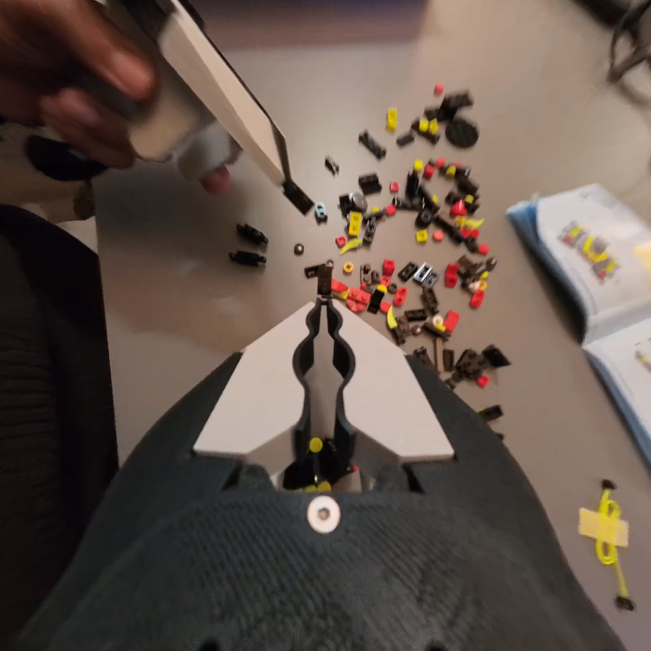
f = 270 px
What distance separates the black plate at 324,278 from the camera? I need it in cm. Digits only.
14.9
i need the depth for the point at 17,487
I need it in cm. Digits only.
12.1
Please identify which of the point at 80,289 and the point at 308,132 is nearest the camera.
point at 80,289
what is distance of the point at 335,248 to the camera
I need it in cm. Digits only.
22.1
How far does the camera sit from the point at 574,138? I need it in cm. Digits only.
27.4
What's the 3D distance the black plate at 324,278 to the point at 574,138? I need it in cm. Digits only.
32.3
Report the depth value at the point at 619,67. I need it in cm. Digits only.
28.7
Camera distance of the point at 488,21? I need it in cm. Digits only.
30.3
